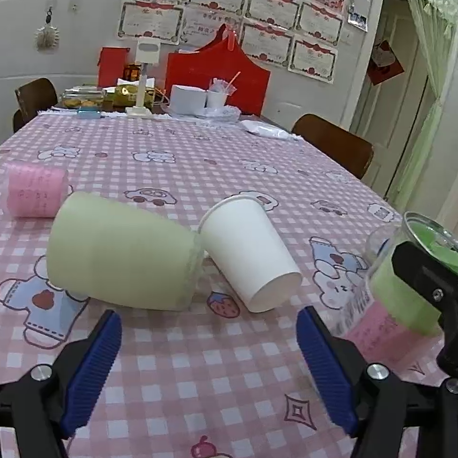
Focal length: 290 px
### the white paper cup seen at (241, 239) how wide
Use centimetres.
I'd put it at 5.9 centimetres.

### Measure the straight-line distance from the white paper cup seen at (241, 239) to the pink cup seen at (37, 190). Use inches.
Somewhere around 8.4 inches.

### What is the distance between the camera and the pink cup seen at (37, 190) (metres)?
About 0.268 metres.

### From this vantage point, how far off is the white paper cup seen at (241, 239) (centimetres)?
Depth: 24.6 centimetres.

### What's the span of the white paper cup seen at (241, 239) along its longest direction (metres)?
I'd guess 0.105 metres.

